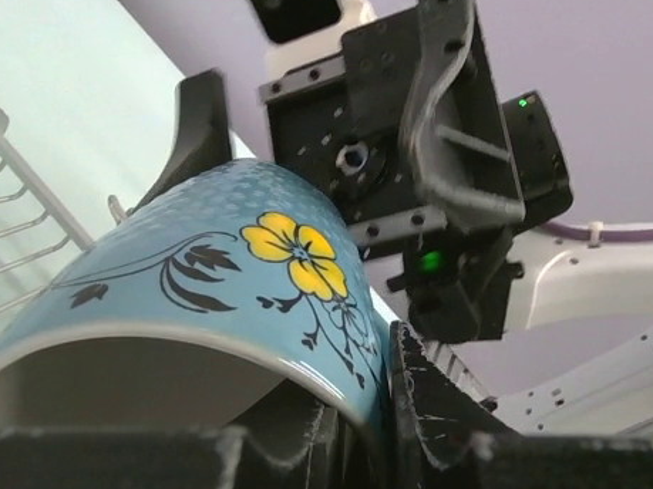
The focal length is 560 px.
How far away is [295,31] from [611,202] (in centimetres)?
57.2

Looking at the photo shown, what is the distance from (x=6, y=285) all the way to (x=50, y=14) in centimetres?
38.6

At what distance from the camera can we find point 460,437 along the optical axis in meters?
0.07

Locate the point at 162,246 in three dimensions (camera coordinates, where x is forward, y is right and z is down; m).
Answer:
(0.113, -0.032, 0.001)

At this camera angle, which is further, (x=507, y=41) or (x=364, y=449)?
(x=507, y=41)

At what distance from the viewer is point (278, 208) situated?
0.479 ft

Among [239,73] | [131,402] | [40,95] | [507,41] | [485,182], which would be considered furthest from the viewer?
[239,73]

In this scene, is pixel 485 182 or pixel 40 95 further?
pixel 40 95

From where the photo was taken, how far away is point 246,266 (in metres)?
0.11

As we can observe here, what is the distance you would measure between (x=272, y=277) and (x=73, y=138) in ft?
1.73

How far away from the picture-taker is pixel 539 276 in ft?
1.09

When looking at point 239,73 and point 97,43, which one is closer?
point 97,43

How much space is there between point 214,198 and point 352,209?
0.11m

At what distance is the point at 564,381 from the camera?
47.6 cm

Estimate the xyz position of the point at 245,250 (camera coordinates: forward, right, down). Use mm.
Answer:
(117, -17, 1)

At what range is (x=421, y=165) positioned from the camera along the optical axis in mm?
155

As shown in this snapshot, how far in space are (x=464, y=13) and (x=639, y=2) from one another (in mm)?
543

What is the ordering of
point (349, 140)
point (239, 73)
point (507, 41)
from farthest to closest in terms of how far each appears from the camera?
point (239, 73), point (507, 41), point (349, 140)

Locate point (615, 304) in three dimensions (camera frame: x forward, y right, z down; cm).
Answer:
(34.9, 19.0, 4.0)

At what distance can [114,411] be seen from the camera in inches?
5.60

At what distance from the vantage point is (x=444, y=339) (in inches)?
13.49

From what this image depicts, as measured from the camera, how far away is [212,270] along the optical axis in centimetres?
10.7

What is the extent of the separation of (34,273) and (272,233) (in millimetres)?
385
